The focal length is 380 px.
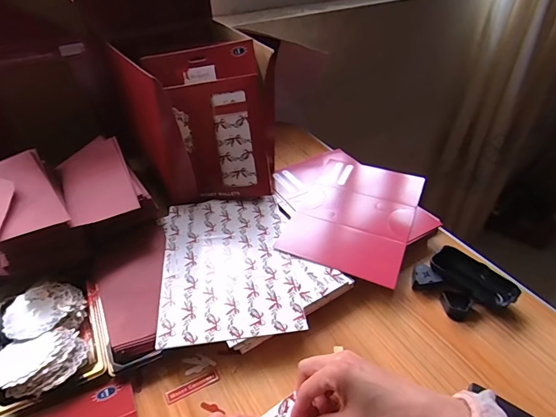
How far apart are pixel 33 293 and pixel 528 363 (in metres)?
0.61

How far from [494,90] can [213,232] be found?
1.14m

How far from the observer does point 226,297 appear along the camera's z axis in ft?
1.60

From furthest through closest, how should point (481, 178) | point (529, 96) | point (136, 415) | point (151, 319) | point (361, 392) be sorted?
point (481, 178) > point (529, 96) > point (151, 319) > point (136, 415) > point (361, 392)

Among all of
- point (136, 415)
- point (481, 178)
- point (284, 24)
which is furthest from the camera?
point (481, 178)

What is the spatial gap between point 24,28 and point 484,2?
1.18 meters

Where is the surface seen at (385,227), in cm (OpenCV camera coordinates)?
(16.2, 2.9, 58.0)

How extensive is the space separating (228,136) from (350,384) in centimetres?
40.1

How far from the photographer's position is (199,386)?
43.1cm

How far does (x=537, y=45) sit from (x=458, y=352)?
44.27 inches

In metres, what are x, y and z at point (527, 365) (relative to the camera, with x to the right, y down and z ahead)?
(0.290, 0.182, 0.446)

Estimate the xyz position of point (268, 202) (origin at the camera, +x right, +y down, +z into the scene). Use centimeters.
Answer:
(-1.6, -0.9, 63.3)

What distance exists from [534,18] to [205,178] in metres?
1.10

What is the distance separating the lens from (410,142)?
1484 millimetres

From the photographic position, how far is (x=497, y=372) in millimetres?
437

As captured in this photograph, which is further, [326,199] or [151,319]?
[326,199]

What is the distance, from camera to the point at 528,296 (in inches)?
20.40

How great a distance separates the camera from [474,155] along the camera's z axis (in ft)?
4.77

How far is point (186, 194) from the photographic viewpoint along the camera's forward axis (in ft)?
2.05

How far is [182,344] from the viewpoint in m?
0.44

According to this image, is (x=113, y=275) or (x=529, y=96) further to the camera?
(x=529, y=96)

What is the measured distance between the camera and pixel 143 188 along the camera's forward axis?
0.58 meters

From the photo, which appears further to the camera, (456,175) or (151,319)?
(456,175)
